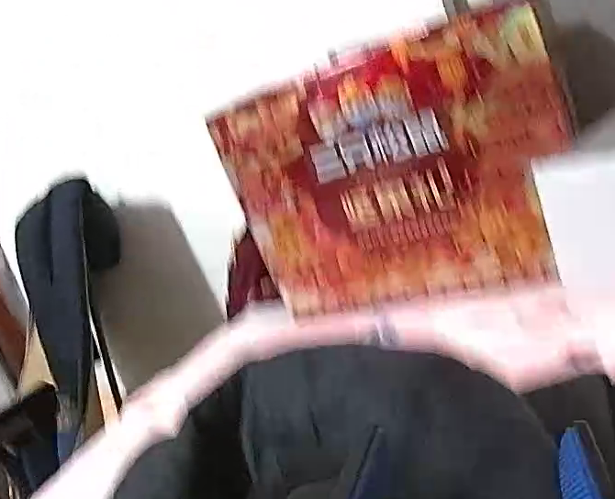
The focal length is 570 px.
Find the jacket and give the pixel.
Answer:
[386, 415]

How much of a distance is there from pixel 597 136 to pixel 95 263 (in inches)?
34.94

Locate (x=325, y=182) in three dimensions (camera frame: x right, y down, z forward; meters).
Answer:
(0.018, -0.072, 0.618)

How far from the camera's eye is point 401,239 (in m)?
0.605

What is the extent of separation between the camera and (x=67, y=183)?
96.4 cm

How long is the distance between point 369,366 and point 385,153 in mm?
334

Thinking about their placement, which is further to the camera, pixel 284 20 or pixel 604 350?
pixel 284 20

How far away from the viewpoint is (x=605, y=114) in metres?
0.602

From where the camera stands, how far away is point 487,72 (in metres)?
0.484

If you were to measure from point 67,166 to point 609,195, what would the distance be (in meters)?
1.202

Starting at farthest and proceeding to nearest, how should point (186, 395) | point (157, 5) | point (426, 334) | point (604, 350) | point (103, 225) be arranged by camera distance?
1. point (103, 225)
2. point (157, 5)
3. point (186, 395)
4. point (426, 334)
5. point (604, 350)

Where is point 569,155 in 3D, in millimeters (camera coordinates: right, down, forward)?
(238, -92, 481)

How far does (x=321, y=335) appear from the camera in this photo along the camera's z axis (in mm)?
652

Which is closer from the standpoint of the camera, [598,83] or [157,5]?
[598,83]

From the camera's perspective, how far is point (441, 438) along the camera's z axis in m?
0.223

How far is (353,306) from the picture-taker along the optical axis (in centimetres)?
67.8

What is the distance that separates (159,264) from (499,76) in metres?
0.873

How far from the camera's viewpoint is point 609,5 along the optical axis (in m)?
0.548
